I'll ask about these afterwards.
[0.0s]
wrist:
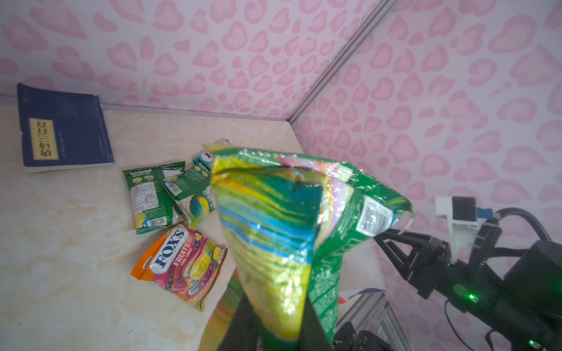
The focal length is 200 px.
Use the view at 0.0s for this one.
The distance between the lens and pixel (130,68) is 477 mm.
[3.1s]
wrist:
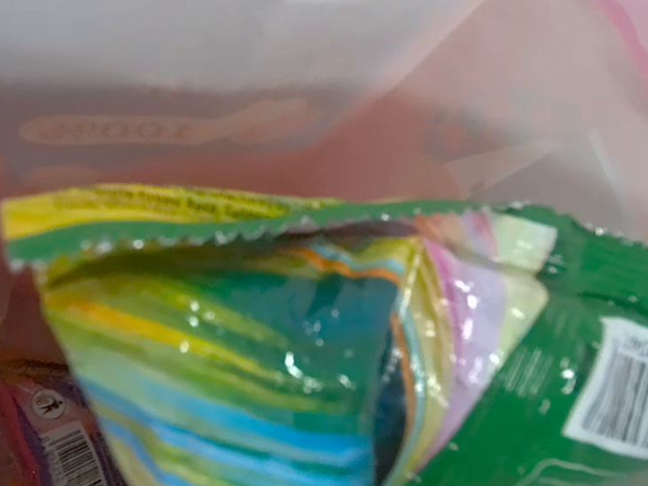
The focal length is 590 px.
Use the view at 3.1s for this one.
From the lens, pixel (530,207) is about 90 mm away.
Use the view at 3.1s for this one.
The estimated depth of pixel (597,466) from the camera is 91 mm.
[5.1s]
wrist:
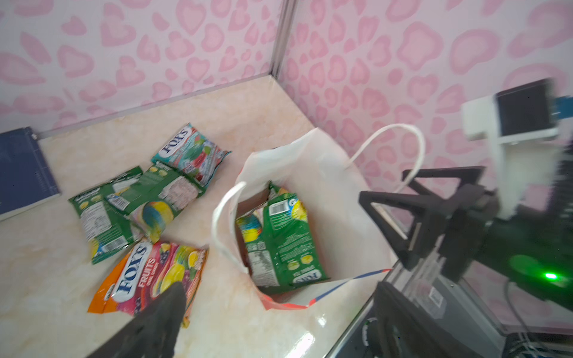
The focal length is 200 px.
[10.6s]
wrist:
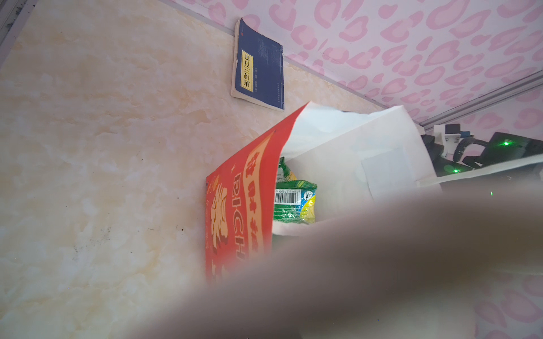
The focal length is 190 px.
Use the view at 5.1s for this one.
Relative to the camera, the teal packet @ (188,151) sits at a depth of 492 mm.
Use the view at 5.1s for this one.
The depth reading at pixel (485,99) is 151 mm.
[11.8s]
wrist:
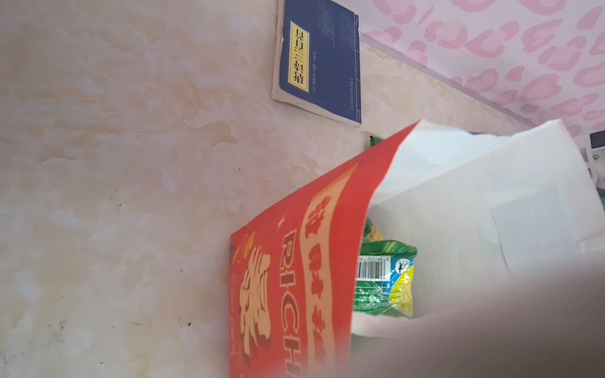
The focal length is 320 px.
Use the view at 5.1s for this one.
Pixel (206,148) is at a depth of 499 mm.
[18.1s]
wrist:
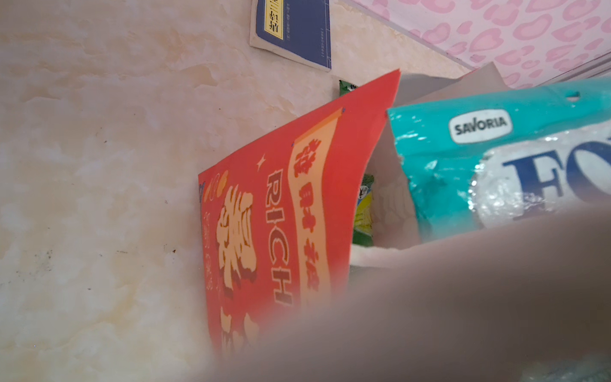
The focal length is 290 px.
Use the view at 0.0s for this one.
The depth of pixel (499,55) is 468 mm.
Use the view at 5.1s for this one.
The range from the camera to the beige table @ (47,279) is 345 mm.
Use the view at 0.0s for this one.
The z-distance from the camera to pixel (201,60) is 533 mm.
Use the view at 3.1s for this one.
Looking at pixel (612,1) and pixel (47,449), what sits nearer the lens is pixel (47,449).
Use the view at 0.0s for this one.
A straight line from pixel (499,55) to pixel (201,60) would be 738 mm long.
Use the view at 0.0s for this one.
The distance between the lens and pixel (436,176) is 584 mm.
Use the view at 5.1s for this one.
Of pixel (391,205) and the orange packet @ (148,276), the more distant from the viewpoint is the orange packet @ (148,276).
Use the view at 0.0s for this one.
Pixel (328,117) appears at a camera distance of 824 mm.
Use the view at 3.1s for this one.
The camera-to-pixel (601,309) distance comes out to 89 mm.
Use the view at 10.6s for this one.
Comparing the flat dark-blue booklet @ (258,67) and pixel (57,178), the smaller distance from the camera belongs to pixel (57,178).
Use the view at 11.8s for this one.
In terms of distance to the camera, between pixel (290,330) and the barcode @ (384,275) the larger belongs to the barcode @ (384,275).
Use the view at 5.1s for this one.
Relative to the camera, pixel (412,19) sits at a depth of 426 mm.
